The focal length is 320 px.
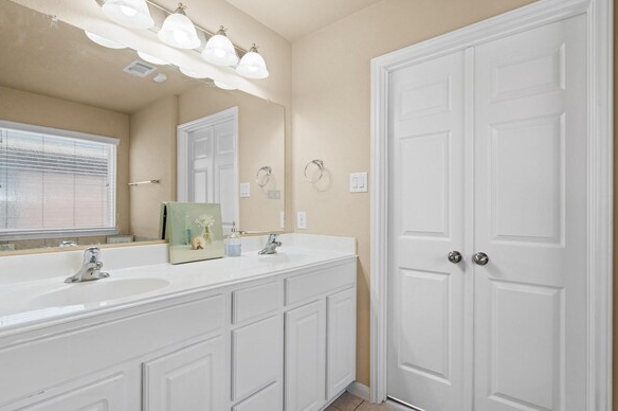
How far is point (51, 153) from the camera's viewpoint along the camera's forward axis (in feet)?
4.24

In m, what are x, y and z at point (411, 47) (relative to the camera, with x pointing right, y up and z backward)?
(0.56, 0.88, -1.81)

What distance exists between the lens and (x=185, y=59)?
169cm

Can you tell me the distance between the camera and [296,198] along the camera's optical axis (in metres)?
2.31

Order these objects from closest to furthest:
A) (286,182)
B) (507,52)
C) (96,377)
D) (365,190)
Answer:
1. (96,377)
2. (507,52)
3. (365,190)
4. (286,182)

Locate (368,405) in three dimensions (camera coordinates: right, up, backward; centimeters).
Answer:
(34, -115, -188)

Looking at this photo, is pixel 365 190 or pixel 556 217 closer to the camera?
pixel 556 217

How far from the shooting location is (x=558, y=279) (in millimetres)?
1452

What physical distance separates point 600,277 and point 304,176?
160cm

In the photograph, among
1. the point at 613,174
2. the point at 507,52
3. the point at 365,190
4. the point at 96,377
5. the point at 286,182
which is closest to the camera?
the point at 96,377

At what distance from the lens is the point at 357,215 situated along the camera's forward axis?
2005 millimetres

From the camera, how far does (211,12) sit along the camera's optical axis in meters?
1.81

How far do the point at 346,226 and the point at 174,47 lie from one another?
4.53 ft

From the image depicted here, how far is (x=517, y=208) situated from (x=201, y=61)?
69.9 inches

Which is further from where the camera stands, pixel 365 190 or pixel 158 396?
pixel 365 190

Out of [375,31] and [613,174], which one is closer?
[613,174]

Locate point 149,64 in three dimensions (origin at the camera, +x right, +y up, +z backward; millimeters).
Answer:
(-770, 682, -1543)

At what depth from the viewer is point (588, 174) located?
4.43ft

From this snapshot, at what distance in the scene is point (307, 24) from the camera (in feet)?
7.06

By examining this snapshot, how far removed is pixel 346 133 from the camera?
2.06 metres

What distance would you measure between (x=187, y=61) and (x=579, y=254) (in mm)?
2053

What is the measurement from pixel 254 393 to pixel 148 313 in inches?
24.2

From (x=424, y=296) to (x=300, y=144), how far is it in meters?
1.27
